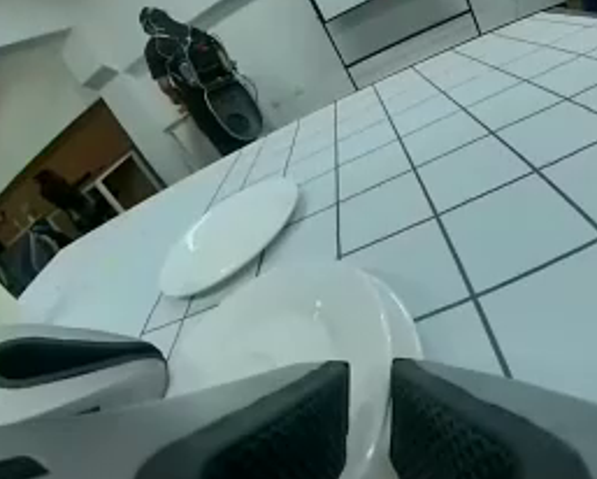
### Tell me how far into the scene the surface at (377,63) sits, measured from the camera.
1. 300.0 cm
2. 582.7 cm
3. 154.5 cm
1

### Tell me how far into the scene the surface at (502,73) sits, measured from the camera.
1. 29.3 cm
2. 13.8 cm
1

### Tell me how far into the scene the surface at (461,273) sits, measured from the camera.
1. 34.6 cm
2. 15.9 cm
2

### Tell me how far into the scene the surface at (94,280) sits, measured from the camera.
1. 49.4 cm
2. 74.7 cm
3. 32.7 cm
1

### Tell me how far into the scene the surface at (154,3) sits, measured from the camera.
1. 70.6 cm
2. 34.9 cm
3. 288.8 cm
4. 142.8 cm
3

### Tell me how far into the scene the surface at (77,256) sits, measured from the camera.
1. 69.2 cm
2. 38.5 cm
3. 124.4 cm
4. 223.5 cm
1

